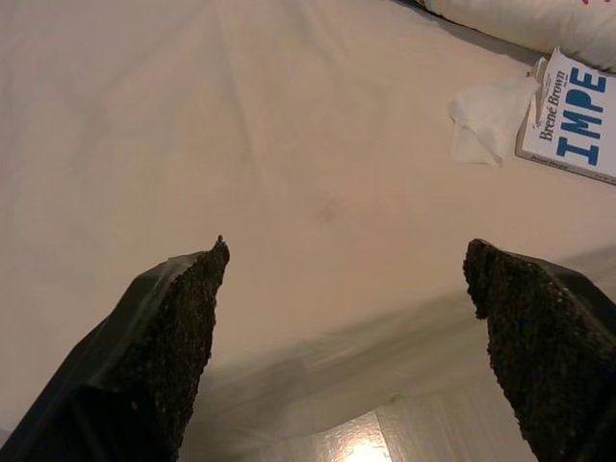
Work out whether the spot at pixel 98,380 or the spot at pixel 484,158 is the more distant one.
the spot at pixel 484,158
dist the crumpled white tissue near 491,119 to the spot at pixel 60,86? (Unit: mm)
526 mm
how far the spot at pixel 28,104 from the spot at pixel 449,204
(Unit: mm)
506 mm
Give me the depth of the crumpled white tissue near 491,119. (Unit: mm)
449 mm
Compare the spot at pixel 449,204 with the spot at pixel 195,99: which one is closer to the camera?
the spot at pixel 449,204
